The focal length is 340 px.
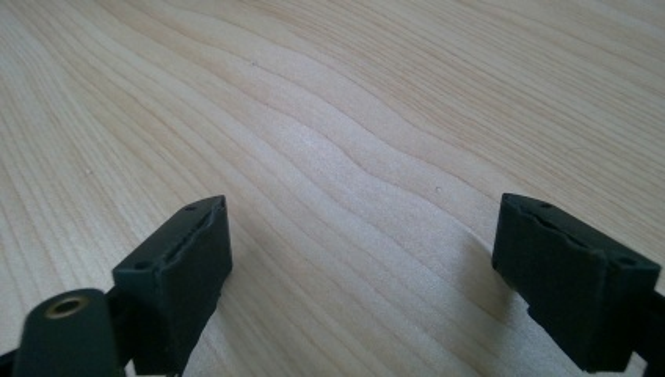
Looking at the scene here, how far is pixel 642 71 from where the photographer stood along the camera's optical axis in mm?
140

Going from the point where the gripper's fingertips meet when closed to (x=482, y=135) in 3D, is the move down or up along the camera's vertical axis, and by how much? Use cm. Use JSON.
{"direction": "up", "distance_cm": 2.6}

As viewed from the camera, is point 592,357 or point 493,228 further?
point 493,228

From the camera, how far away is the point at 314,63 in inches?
5.63

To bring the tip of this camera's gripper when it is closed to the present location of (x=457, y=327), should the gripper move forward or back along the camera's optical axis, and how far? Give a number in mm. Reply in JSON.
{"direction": "back", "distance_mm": 20}

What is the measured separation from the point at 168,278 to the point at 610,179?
13.6 cm

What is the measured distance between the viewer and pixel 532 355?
0.292ft

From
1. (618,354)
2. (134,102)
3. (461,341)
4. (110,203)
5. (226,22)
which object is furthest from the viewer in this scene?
(226,22)

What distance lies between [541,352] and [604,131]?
3.40 inches

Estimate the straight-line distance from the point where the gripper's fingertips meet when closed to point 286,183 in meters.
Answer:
0.026

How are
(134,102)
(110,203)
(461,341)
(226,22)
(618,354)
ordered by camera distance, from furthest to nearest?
(226,22) → (134,102) → (110,203) → (461,341) → (618,354)

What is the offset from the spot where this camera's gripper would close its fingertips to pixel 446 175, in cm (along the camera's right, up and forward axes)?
(3.0, 1.1, 0.4)

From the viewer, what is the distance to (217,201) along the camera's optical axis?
0.270 ft

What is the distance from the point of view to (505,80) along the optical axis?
0.138 metres

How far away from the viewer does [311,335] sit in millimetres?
92

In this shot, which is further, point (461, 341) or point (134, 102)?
point (134, 102)

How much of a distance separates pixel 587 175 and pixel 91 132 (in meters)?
0.178

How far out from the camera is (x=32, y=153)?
122 millimetres

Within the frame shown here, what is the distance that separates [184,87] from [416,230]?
0.346ft

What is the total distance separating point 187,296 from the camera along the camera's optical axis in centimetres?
6.5

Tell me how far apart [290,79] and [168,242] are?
0.304ft

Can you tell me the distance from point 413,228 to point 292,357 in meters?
0.051

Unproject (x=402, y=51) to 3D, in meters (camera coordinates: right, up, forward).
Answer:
(0.030, 0.059, 0.147)

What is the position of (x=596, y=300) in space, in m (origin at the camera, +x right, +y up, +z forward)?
(0.046, -0.020, 0.059)

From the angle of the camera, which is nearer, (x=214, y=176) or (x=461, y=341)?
(x=461, y=341)

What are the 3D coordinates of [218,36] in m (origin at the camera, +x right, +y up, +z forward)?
(-0.051, 0.068, 0.152)

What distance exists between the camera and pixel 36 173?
0.118 m
